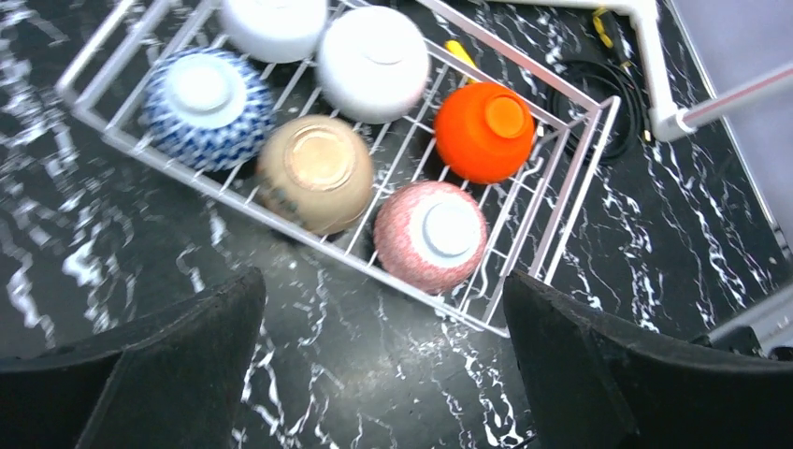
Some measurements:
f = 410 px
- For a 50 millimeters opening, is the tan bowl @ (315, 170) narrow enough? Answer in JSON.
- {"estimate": false}
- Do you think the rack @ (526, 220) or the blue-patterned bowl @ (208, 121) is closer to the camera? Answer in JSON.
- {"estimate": "blue-patterned bowl"}
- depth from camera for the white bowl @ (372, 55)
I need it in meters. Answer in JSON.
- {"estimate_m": 0.366}
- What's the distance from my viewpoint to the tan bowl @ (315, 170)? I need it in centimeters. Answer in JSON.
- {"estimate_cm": 34.0}
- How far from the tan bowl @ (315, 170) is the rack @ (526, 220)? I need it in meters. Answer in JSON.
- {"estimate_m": 0.252}
